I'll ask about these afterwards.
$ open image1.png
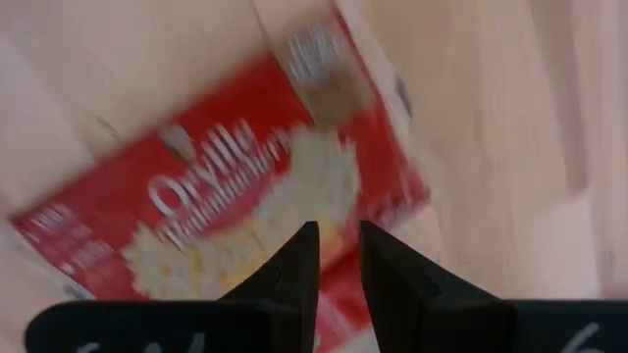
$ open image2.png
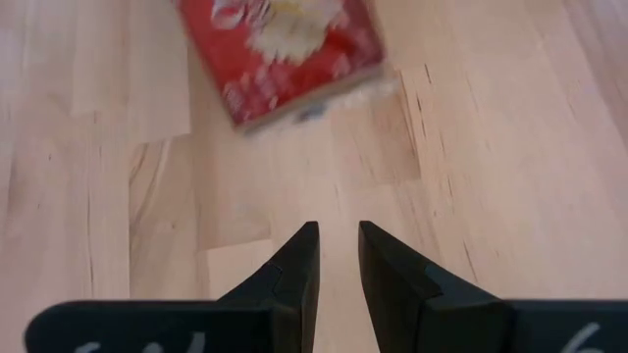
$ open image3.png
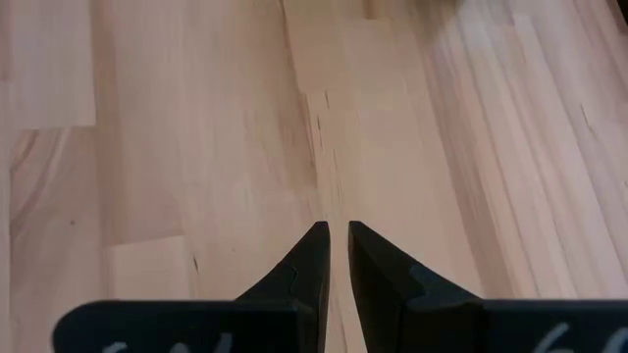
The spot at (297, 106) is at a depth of 24.1 cm.
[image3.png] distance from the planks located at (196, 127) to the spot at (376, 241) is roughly 17.2 cm
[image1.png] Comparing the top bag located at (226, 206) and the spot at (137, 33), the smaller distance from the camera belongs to the spot at (137, 33).
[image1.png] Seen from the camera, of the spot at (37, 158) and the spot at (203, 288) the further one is the spot at (203, 288).
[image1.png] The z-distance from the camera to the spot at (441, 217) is 18.0 cm.
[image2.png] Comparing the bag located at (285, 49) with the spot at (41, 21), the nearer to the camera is the bag located at (285, 49).
